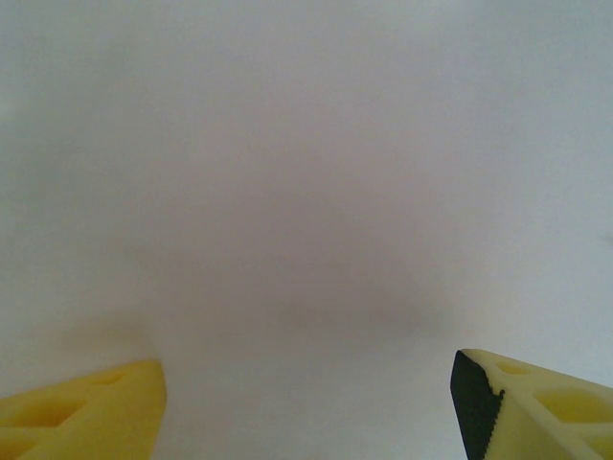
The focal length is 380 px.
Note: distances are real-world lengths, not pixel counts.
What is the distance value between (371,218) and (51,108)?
0.276 ft

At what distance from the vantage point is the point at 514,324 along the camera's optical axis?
11.7 cm

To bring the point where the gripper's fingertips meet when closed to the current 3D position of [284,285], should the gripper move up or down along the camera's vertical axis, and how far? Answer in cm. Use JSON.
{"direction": "up", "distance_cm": 2.0}

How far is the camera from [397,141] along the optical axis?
0.100 metres

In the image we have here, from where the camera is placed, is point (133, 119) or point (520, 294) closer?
point (133, 119)

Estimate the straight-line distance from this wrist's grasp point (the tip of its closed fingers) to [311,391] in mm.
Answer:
26

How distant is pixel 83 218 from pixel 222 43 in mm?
56

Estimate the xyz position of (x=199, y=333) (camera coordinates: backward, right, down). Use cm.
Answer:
(-10.6, -2.9, 2.9)

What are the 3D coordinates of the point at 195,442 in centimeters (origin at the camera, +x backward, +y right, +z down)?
(-11.5, -3.3, 6.5)

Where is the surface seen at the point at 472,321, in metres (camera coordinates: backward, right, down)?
(-0.115, 0.053, 0.028)

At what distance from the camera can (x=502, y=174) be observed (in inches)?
4.13

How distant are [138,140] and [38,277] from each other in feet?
0.148

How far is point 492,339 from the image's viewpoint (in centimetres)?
11.8

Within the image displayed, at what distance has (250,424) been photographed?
115mm

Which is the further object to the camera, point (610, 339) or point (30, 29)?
point (610, 339)

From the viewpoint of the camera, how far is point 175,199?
97 millimetres

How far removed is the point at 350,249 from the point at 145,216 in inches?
2.18

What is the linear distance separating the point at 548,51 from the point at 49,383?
163mm

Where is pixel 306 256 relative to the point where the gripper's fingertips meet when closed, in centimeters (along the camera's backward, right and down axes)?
(-1.1, 0.0, -2.8)

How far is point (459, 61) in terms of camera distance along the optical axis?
0.096 m

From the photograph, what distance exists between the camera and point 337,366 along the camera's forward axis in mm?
114

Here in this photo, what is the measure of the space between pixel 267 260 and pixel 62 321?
0.191ft

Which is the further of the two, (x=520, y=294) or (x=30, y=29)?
(x=520, y=294)

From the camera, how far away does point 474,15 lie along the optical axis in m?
0.094

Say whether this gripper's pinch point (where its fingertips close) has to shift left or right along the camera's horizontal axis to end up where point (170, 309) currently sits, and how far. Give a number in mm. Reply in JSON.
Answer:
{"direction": "left", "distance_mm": 37}
